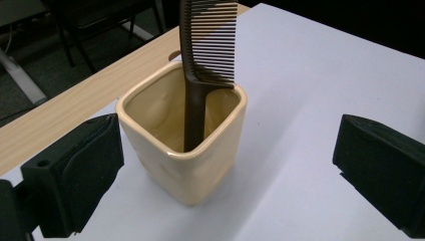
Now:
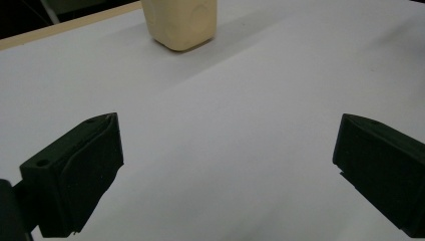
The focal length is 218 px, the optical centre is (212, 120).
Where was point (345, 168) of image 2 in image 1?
on the gripper
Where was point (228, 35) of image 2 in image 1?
[245, 151]
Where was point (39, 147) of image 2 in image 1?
out of view
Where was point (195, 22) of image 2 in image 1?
[216, 175]
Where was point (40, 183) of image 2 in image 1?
on the gripper
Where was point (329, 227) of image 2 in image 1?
out of view
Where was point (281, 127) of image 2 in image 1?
out of view
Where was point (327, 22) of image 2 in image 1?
[350, 108]
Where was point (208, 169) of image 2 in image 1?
out of view
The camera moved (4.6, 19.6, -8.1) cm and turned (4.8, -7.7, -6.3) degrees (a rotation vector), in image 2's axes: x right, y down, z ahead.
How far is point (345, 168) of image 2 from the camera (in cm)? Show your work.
Match in image 1: it moves with the camera, so can't triangulate
Estimated depth ≈ 8.7 cm
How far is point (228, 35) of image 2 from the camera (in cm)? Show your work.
Match in image 1: (245, 151)
Lens distortion: small
Corrected for the turn = (245, 151) rotated by (-4.8, 7.7, 6.3) degrees = (272, 176)
Parallax in y = 176 - 35 = 141 px
Pixels from centre = 176 - 120 = 56 px
Depth = (focal length × move down - pixels from centre × move ahead) / parallax = (218 × 19.6 - 56 × (-8.1)) / 141 = (4272.8 - (-453.6)) / 141 = 4726.4 / 141 = 33.5 cm
